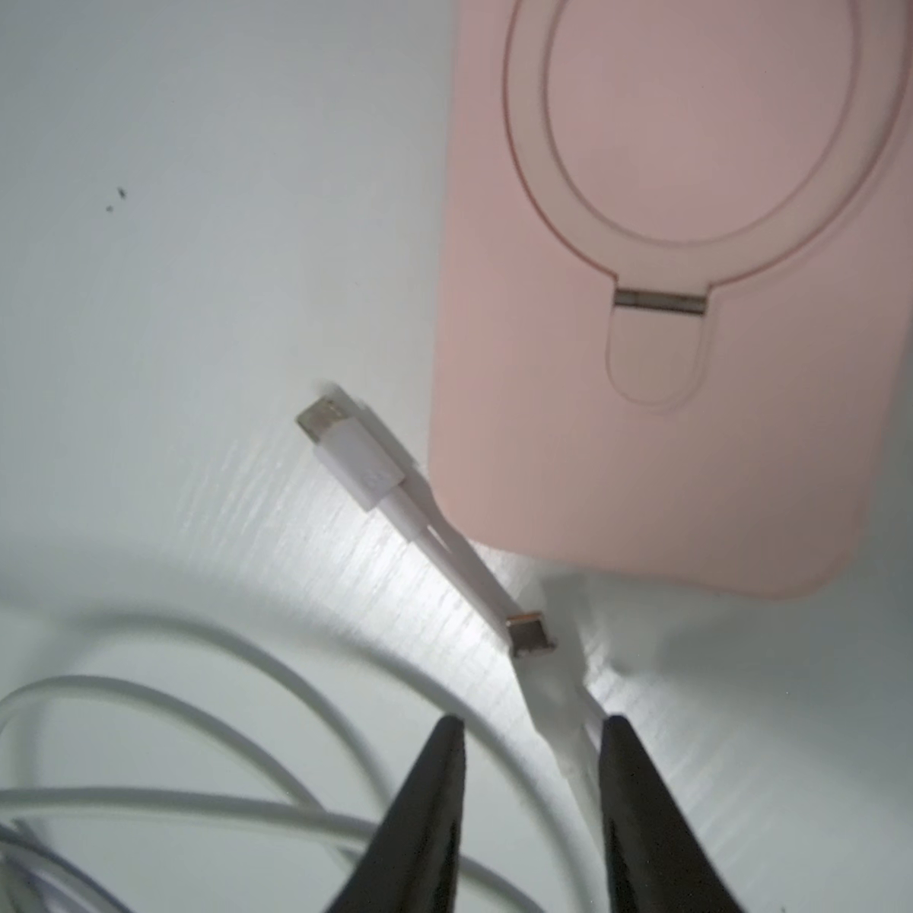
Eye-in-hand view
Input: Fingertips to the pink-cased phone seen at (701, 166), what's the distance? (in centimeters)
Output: 9.7 cm from the fingertips.
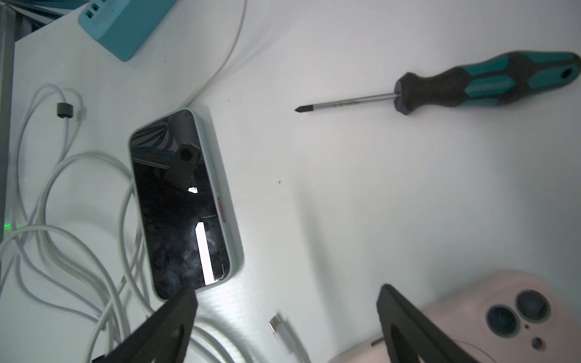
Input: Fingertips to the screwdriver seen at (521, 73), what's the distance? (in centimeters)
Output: 18.3 cm from the fingertips.
